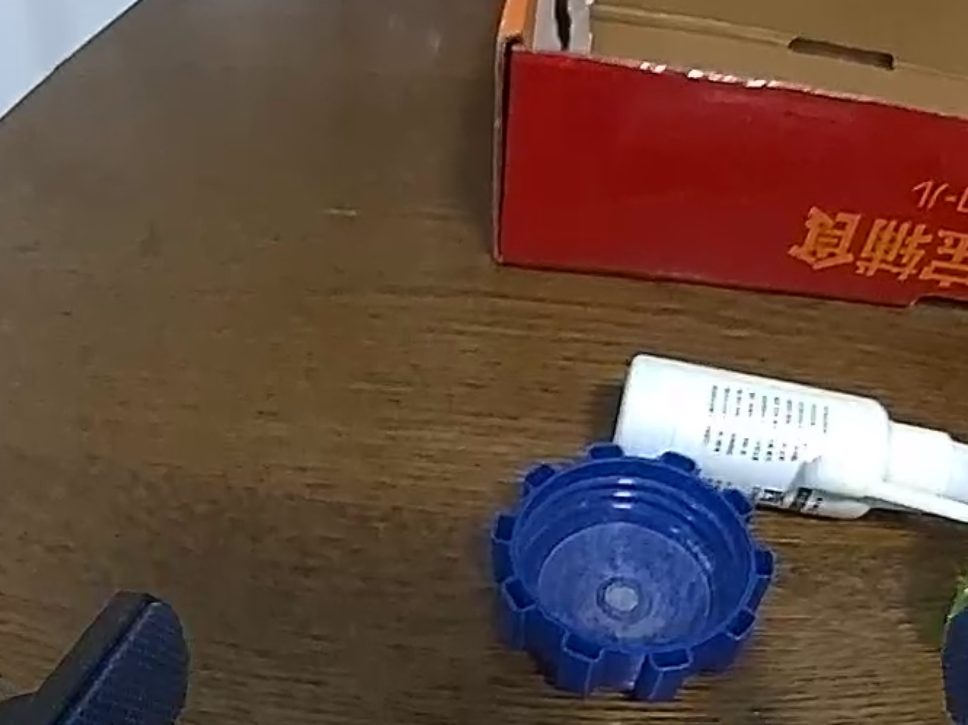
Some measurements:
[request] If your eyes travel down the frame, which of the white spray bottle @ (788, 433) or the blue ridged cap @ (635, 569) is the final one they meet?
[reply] the blue ridged cap
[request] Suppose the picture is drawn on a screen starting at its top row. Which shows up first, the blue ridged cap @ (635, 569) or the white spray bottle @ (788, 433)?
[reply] the white spray bottle
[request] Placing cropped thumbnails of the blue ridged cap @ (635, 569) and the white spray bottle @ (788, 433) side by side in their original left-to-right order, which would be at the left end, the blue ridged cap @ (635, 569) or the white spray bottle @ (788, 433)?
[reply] the blue ridged cap
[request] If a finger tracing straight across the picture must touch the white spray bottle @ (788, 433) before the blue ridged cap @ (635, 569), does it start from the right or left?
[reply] right
